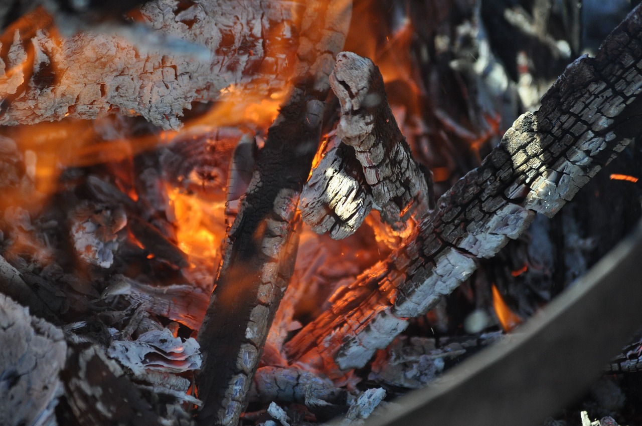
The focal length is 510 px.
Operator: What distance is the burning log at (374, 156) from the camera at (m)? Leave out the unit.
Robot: 0.365
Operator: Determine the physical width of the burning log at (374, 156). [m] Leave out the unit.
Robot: 0.081
